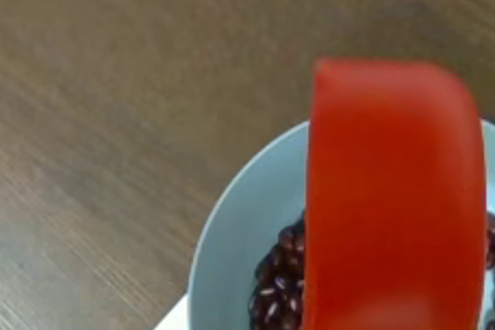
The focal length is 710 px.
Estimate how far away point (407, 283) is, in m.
0.11
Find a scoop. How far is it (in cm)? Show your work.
Pixel: (396, 150)
Edges: (308, 243), (486, 251)
Size in pixels = √((486 - 308)² + (251 - 243)²) = 178 px
Real size ≈ 2.7 cm
Distance from the camera = focal length × real size / size in pixels = 710 × 2.7 / 178 = 10.8 cm
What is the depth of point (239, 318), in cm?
23.3
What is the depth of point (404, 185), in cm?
10.7
